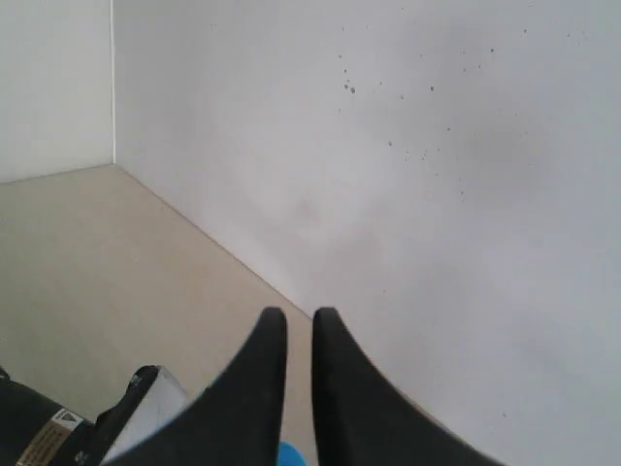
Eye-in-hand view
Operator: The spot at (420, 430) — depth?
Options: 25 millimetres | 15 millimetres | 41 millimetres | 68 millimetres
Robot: 68 millimetres
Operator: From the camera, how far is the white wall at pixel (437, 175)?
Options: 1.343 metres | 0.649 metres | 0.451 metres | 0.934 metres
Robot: 0.451 metres
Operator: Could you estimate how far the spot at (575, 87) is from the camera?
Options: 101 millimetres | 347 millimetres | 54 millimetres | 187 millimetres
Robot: 347 millimetres
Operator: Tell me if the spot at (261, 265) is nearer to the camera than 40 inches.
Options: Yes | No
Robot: Yes
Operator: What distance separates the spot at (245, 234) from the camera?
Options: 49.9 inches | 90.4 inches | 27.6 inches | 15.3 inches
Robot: 27.6 inches
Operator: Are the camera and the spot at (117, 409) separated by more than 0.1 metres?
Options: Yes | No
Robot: Yes
